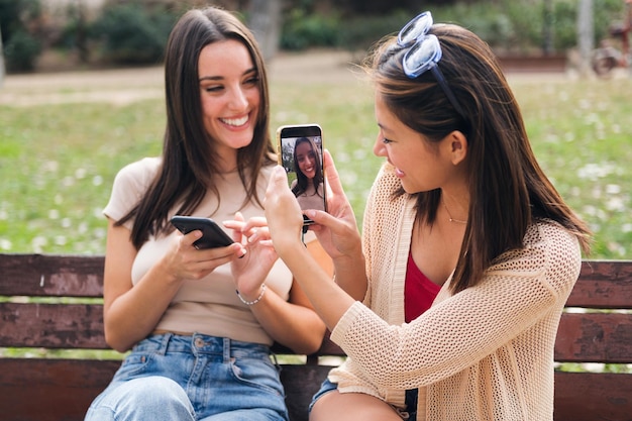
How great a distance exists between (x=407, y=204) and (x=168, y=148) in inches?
37.4

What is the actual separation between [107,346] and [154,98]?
1149 cm

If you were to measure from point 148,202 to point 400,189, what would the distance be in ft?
2.97

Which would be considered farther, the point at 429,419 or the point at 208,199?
the point at 208,199

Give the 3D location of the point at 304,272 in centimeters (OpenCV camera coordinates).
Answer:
(-3, 17, 238)

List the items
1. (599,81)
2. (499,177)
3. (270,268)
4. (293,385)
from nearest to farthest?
(499,177) < (270,268) < (293,385) < (599,81)

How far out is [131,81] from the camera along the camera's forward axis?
18891mm

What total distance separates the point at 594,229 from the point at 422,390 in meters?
3.76

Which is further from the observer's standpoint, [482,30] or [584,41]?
[482,30]

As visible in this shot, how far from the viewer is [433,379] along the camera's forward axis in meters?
2.37

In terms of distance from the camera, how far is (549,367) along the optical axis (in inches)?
98.3

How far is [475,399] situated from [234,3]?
1145 inches

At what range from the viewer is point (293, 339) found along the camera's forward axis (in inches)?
118

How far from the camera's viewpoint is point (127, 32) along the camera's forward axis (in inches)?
948

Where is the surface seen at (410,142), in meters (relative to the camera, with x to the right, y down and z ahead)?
(0.26, -0.18, 2.37)

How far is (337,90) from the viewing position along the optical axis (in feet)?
48.4

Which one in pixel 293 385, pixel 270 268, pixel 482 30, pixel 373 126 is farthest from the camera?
pixel 482 30

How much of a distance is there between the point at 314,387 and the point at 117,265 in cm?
86

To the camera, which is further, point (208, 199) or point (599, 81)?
point (599, 81)

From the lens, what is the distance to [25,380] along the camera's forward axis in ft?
11.1

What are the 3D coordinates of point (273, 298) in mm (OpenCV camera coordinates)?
(-142, 290, 2869)

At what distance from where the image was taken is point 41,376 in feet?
11.1

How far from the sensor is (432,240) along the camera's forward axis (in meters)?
2.67
